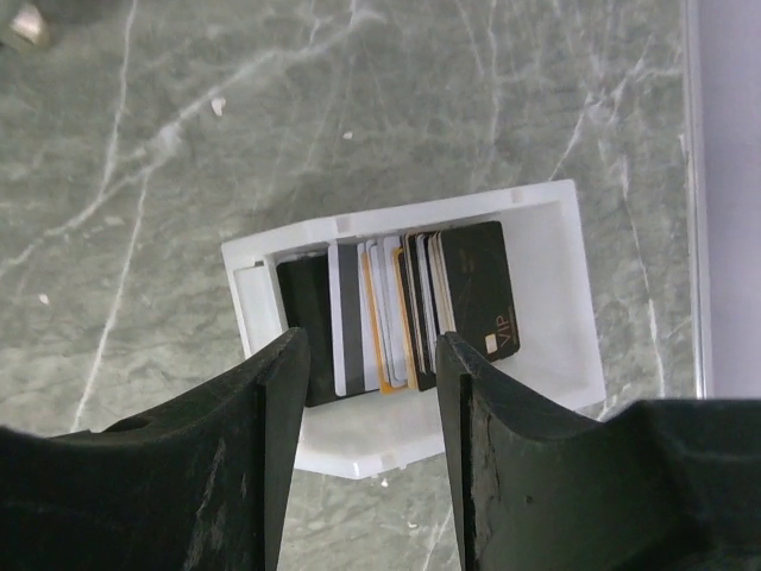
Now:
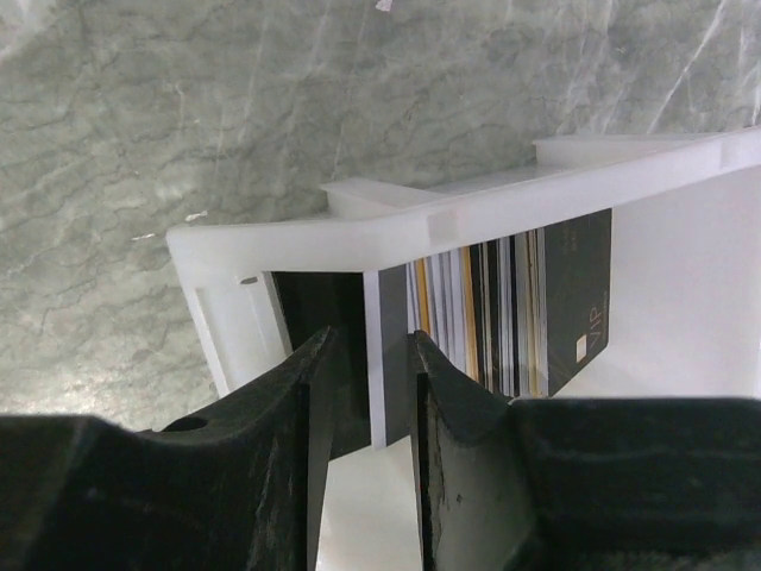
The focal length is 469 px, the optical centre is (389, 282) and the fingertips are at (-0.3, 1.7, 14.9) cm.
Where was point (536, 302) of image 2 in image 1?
[446, 303]
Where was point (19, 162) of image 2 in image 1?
[154, 215]
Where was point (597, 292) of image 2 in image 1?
[501, 305]
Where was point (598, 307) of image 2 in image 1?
[504, 317]
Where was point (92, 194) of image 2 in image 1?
[186, 233]
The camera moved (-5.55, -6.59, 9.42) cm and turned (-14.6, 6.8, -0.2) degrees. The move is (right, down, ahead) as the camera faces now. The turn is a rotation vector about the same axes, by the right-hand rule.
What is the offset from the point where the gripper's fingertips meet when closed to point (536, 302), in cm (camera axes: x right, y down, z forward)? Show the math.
Same point in image 1: (446, 303)
Lens distortion: small
Without the rotation = (446, 303) rotated by (14.6, -6.8, 0.2) degrees = (391, 182)
Disparity in x = 391 - 536 = -145 px
Pixels from centre = 391 - 389 = 2 px
Depth = (focal length · move right - pixels from centre · move ahead) / disparity = (469 · (-5.55) - 2 · 9.42) / (-145) = (-2602.95 - 18.84) / (-145) = -2621.79 / (-145) = 18.1 cm
Right of the camera = (x - centre x) · depth / focal length = (536 - 389) · 18.1 / 469 = 5.7 cm
Down from the camera = (y - centre y) · depth / focal length = (302 - 282) · 18.1 / 469 = 0.8 cm
From the fingertips = (right, down, depth) - fingertips = (5.7, 0.8, 18.1) - (-0.3, 1.7, 14.9) = (6.0, -0.9, 3.2) cm
Would closing now pinch that exact spot? no
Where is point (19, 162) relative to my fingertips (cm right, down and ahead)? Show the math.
Same point in image 1: (154, 215)
Lens distortion: small
Without the rotation = (154, 215) rotated by (14.6, -6.8, 0.2) degrees = (58, 74)
Disparity in y = 74 - 162 = -88 px
Pixels from centre = 74 - 282 = -208 px
Depth = (focal length · move down - pixels from centre · move ahead) / disparity = (469 · (-6.59) - (-208) · 9.42) / (-88) = (-3090.71 - (-1959.36)) / (-88) = -1131.35 / (-88) = 12.9 cm
Right of the camera = (x - centre x) · depth / focal length = (19 - 389) · 12.9 / 469 = -10.2 cm
Down from the camera = (y - centre y) · depth / focal length = (162 - 282) · 12.9 / 469 = -3.3 cm
From the fingertips = (right, down, depth) - fingertips = (-10.2, -3.3, 12.9) - (-0.3, 1.7, 14.9) = (-9.9, -5.0, -2.0) cm
Would closing now pinch that exact spot? no
